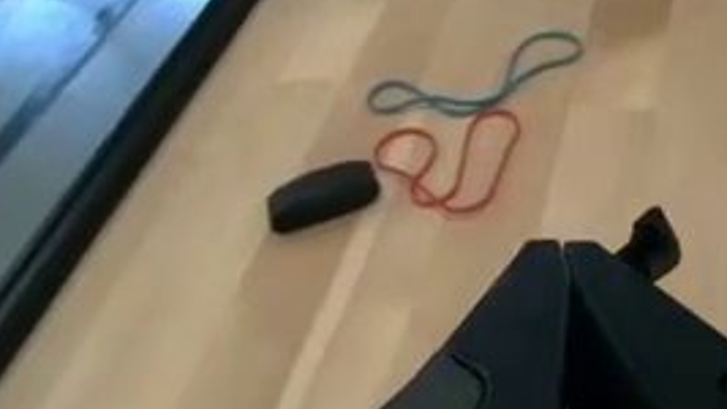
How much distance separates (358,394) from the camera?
1.266 ft

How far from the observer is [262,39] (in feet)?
1.947

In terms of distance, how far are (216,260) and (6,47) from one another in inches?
89.42

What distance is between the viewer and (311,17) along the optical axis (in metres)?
0.594

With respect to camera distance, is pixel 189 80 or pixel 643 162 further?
pixel 189 80

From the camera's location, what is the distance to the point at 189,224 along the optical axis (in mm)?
486

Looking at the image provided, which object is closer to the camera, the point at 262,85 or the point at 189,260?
the point at 189,260

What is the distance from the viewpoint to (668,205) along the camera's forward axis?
1.336 ft

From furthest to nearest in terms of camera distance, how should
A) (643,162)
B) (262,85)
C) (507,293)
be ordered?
(262,85) → (643,162) → (507,293)

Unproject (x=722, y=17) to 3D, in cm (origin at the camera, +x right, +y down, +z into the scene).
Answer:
(21.0, -10.9, 48.9)

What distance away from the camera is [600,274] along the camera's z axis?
0.094 meters

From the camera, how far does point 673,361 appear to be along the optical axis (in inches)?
2.86

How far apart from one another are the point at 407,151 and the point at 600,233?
12.1 centimetres

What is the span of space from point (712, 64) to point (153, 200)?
319 millimetres

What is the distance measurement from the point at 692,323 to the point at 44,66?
2482 mm

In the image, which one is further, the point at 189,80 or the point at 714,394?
the point at 189,80

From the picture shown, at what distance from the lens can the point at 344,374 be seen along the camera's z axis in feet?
1.293

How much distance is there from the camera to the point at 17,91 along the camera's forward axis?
232.5 cm

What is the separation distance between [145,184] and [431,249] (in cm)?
18.4

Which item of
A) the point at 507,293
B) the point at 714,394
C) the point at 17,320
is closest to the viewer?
the point at 714,394

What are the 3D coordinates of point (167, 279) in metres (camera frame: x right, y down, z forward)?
(-0.097, 0.037, 0.463)

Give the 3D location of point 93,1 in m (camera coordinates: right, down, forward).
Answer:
(-0.762, -0.582, 2.570)

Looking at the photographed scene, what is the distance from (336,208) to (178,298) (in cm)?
8.9
